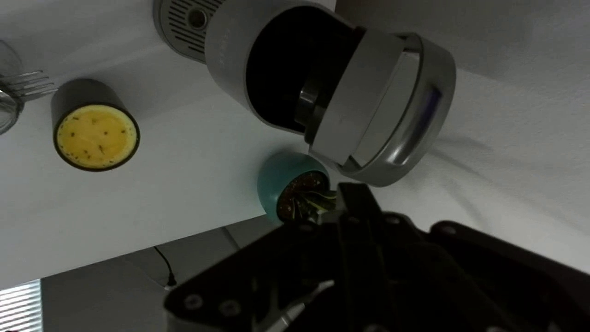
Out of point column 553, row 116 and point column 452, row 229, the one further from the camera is point column 553, row 116.
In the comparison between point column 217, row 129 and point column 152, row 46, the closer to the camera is point column 152, row 46.
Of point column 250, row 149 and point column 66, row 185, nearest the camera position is point column 66, row 185.
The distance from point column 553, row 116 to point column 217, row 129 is 55.6 centimeters.
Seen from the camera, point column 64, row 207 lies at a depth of 51.9 centimeters.
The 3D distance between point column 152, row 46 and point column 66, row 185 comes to 24.3 centimeters.
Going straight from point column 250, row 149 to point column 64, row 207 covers 31.7 centimeters.
